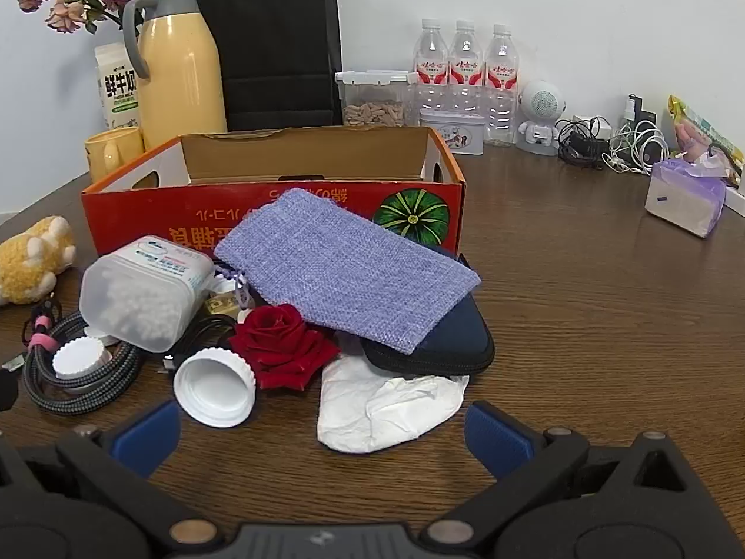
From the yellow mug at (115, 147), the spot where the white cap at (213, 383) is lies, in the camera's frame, 9.8 inches to the right, 10.4 inches down and 13.7 inches back.
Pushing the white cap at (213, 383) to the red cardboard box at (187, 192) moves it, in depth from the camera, farther
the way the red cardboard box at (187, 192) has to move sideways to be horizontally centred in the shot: right.
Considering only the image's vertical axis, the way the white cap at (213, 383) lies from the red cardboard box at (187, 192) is down.
